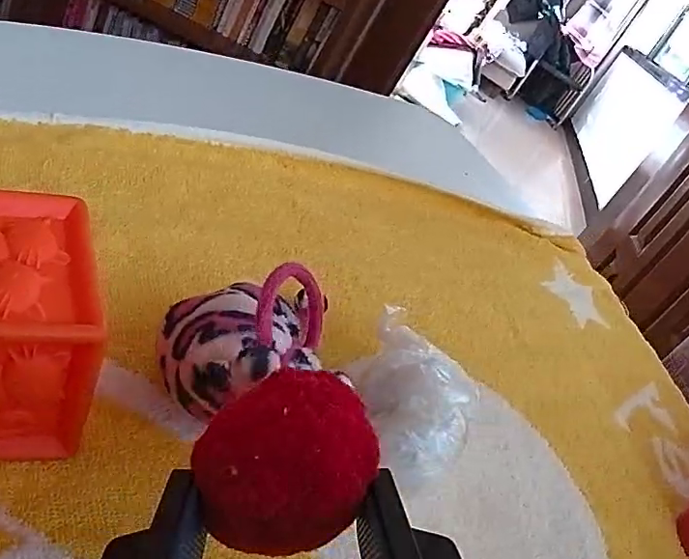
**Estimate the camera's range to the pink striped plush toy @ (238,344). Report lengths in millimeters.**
About 151 mm.

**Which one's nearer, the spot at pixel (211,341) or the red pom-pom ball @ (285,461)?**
The red pom-pom ball @ (285,461).

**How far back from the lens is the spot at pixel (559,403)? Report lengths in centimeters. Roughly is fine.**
About 29 cm.

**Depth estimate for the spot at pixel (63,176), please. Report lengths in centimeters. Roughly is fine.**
About 23 cm.

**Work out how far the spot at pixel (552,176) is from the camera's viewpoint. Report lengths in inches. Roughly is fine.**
About 137 in.

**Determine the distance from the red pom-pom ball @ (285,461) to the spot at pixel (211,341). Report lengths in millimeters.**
About 54 mm.

